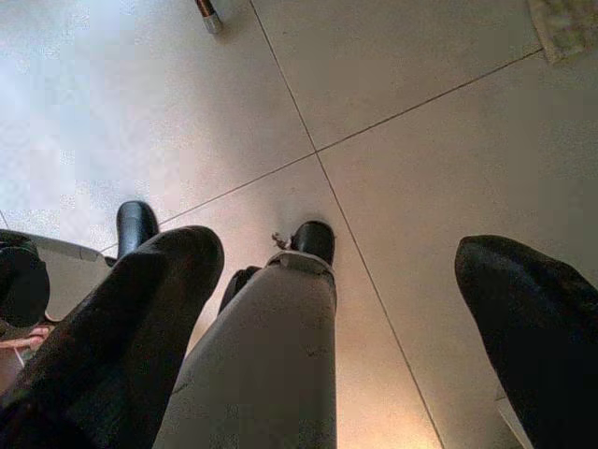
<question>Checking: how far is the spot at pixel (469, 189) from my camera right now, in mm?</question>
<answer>591 millimeters</answer>
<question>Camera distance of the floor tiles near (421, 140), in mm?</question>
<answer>589 millimeters</answer>
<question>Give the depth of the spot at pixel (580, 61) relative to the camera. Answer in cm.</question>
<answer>56.4 centimeters</answer>
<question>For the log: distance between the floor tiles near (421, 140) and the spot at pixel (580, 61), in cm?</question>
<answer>25.6 centimeters</answer>
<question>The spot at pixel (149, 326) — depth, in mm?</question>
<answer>63 millimeters</answer>
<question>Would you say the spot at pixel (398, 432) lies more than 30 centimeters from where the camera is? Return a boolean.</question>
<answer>true</answer>
